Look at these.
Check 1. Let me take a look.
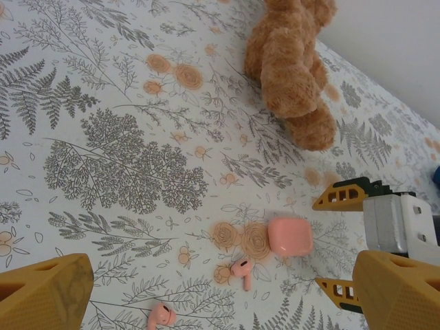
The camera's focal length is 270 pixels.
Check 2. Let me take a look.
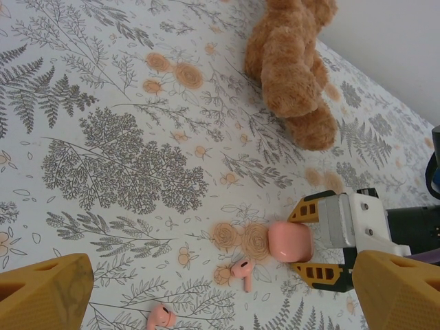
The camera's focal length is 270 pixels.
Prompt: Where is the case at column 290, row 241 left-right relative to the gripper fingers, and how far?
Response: 7.9 cm right

